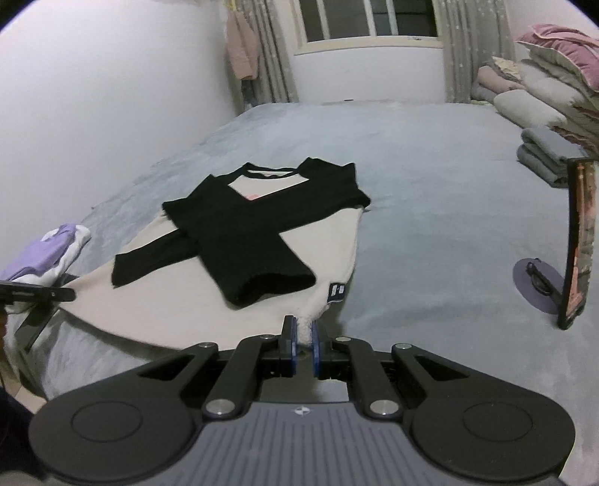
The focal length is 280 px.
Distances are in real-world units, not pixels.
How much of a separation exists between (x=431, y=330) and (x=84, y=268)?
1.813 ft

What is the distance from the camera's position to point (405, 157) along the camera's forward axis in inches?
22.13

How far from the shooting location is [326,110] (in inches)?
46.83

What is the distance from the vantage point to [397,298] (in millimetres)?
263

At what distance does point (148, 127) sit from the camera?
1.465 m

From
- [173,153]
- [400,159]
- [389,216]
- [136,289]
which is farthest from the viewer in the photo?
[173,153]

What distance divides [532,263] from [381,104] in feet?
4.050

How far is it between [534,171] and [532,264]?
0.378 meters

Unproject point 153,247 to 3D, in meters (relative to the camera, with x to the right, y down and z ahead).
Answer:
(-0.238, -0.020, 0.398)

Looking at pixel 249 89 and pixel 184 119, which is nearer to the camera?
pixel 184 119

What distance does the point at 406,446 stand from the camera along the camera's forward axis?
4.2 cm

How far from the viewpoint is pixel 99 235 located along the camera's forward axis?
1.627 ft

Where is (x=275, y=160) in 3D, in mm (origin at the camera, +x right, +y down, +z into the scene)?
(-69, -248, 663)

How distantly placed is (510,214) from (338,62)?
95.31 inches

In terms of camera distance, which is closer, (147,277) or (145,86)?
(147,277)

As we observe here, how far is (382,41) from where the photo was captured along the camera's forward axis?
1.853 metres

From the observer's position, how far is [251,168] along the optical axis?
607 mm
